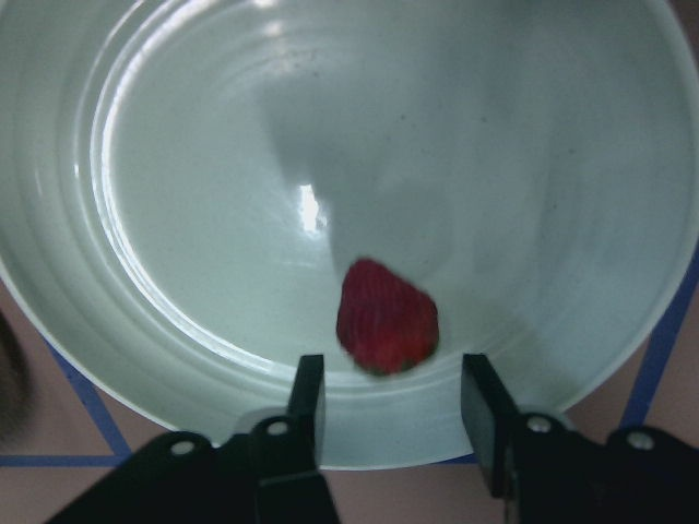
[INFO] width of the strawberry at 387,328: 32 millimetres
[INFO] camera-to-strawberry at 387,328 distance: 152 millimetres
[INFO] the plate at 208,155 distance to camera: 147 millimetres
